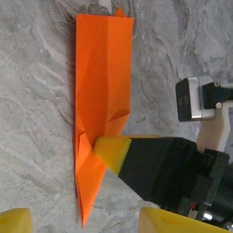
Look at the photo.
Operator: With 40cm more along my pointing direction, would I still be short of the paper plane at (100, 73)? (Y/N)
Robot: N
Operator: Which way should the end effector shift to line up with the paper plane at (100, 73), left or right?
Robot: right
